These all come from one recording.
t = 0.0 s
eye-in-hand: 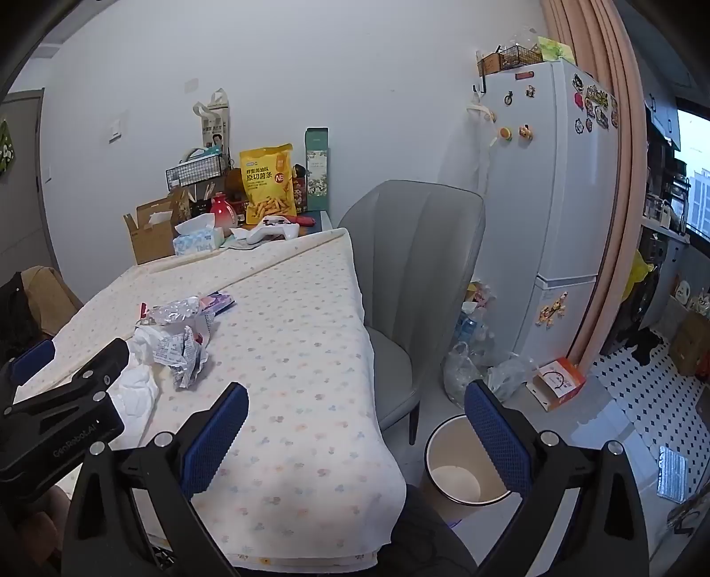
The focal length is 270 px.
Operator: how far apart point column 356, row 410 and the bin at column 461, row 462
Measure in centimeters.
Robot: Approximately 62.2cm.
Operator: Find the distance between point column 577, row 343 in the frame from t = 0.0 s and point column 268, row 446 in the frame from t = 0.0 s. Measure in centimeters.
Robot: Approximately 149.8cm.
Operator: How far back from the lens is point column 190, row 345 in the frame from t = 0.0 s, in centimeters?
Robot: Approximately 26.9cm.
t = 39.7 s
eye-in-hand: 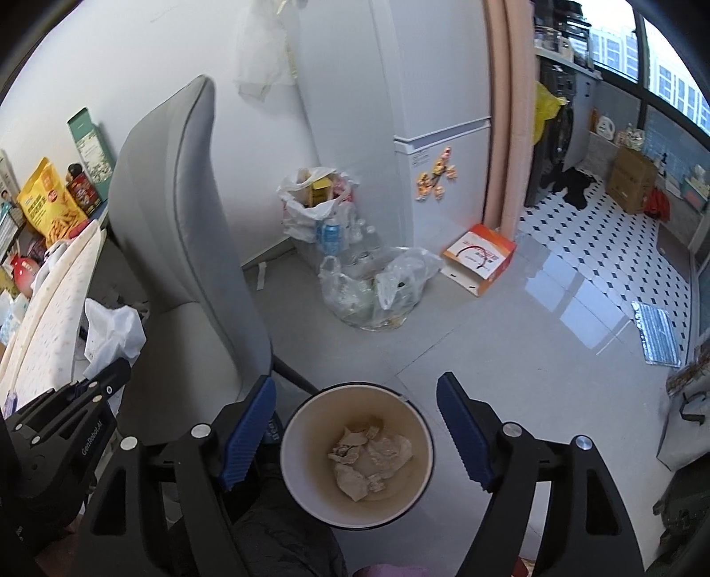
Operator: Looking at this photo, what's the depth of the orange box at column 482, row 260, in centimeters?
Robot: Approximately 93.8cm.
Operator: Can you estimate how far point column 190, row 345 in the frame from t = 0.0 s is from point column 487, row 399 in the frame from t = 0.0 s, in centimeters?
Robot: Approximately 29.8cm.
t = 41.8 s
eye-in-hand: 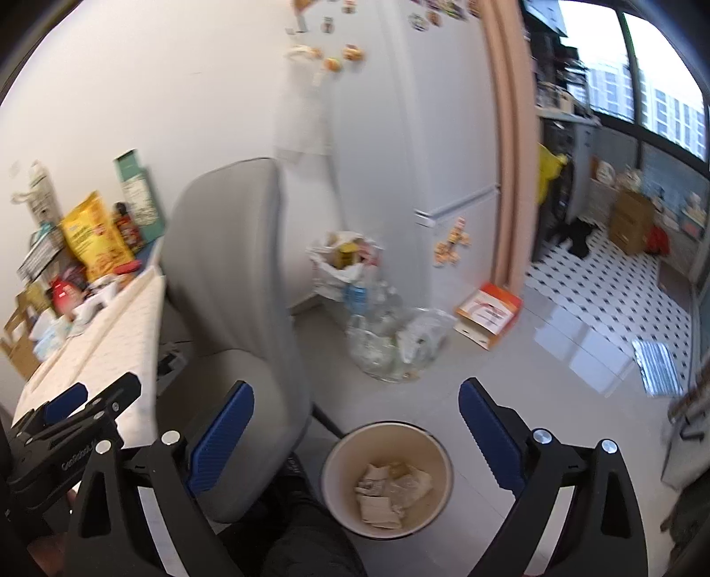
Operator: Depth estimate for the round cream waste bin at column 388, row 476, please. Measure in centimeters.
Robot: Approximately 59.6cm.
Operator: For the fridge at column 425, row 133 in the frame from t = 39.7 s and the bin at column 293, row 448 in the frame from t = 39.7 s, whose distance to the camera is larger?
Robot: The fridge.
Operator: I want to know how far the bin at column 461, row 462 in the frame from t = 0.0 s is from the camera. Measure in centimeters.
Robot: Approximately 66.0cm.
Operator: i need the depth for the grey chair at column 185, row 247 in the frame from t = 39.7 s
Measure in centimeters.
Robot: Approximately 26.4cm.
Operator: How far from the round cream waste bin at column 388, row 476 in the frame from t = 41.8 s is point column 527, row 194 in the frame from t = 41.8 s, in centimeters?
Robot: Approximately 105.8cm.
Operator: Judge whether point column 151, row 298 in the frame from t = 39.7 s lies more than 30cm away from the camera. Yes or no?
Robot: Yes.
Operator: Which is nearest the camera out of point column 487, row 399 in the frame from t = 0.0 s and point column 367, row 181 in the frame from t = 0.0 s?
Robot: Point column 487, row 399 in the frame from t = 0.0 s.
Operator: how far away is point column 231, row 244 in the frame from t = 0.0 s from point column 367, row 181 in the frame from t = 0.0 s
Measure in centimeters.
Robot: Approximately 68.5cm.
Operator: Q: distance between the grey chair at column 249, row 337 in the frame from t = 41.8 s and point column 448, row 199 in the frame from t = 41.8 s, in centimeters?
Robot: Approximately 71.6cm.
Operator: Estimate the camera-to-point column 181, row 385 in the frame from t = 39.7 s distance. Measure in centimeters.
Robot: Approximately 45.4cm.
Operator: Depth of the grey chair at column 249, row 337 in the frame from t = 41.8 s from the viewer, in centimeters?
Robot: Approximately 65.3cm.
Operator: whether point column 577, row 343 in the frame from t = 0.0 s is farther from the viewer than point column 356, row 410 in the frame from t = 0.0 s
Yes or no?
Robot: Yes.
